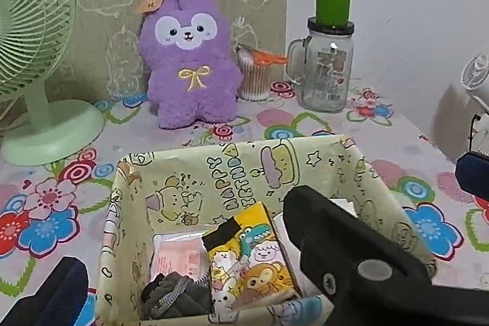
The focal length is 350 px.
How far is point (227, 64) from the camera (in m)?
0.49
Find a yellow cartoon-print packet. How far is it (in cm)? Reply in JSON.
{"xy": [250, 263], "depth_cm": 20.7}
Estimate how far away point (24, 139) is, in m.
0.46
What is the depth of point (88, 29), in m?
0.53
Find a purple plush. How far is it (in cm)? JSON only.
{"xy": [191, 65], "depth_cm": 46.9}
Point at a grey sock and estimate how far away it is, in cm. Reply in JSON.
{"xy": [174, 294], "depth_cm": 21.9}
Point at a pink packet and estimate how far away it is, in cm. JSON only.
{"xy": [180, 255], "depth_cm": 29.5}
